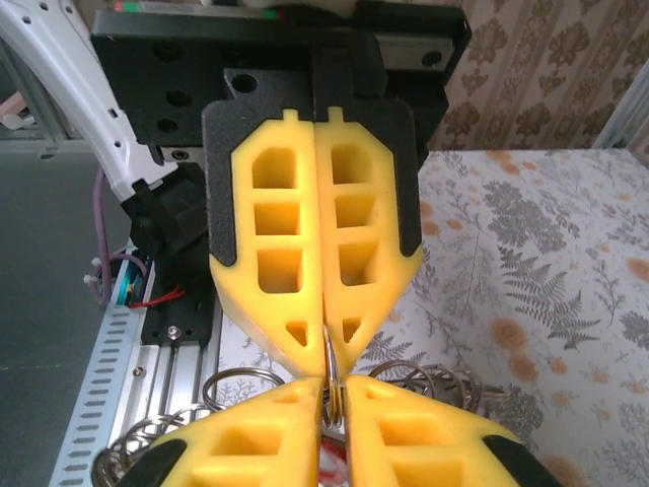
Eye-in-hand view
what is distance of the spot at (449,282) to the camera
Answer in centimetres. Roughly 49.4 cm
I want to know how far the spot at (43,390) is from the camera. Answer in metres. Roughly 0.381 m
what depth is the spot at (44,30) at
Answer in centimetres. Roughly 31.6 cm
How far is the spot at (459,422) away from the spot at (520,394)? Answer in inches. Roughly 15.6 in
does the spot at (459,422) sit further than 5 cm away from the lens Yes
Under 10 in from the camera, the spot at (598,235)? No
